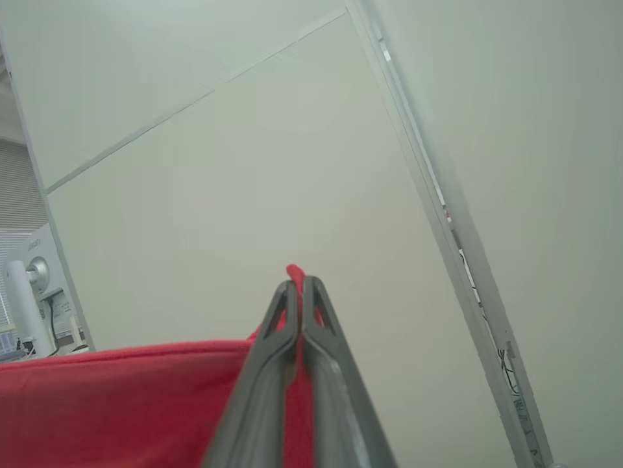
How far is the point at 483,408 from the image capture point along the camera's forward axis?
588mm

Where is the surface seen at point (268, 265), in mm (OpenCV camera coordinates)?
(-96, 72, 721)

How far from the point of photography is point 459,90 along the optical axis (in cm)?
62.8

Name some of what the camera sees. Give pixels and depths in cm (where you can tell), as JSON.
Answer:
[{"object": "white stand", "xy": [34, 273], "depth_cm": 110.0}, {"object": "garment", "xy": [78, 402]}]

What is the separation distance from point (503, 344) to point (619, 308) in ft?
0.63

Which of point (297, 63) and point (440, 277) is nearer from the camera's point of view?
point (440, 277)

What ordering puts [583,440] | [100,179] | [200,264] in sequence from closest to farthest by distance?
1. [583,440]
2. [200,264]
3. [100,179]

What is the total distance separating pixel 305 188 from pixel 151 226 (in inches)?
16.48

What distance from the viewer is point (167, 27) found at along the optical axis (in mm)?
808

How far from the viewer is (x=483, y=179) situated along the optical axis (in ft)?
2.00

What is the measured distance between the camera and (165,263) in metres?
0.80

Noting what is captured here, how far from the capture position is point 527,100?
0.59 meters

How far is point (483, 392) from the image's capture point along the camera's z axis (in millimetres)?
589

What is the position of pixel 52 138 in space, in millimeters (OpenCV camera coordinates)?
(-756, -279, 914)

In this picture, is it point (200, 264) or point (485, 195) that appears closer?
point (485, 195)

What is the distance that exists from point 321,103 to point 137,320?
2.314 feet

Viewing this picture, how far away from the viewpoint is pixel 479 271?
0.61 metres

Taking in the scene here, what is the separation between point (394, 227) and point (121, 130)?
2.417ft
